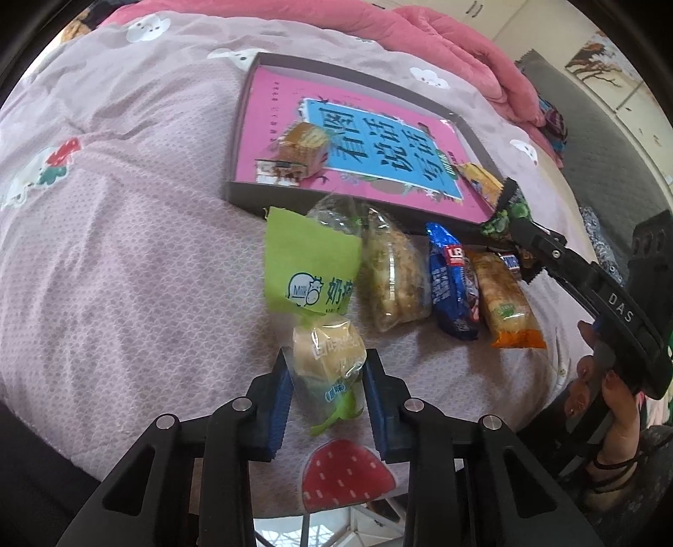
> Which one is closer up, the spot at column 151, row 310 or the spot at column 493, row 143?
spot at column 151, row 310
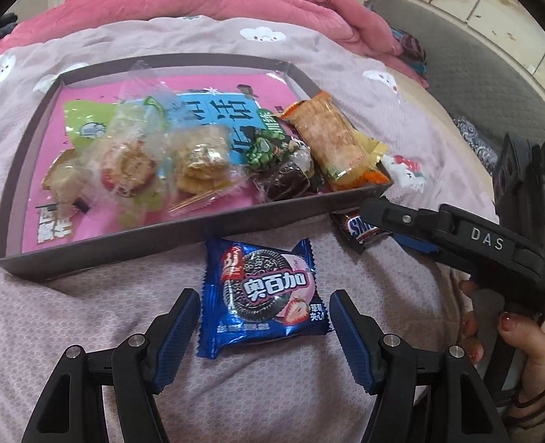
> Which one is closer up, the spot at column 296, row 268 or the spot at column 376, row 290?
spot at column 296, row 268
